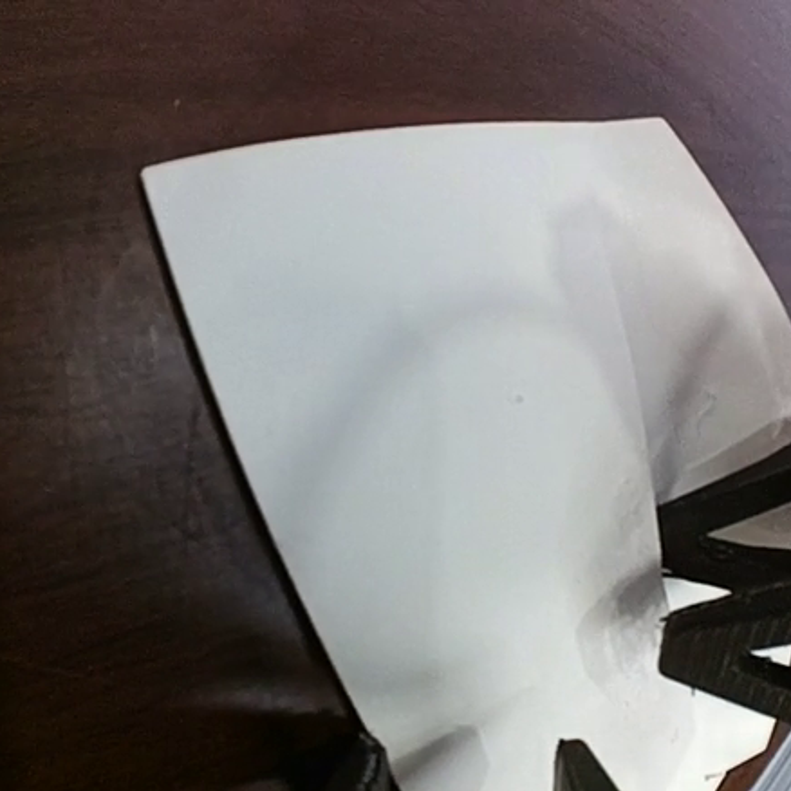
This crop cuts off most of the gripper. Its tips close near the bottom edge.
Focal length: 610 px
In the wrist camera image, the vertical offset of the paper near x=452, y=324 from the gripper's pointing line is 6.4 cm up.
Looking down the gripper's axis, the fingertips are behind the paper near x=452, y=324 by 4.1 cm.
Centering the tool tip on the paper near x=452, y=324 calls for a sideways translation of 0.4 cm to the left.
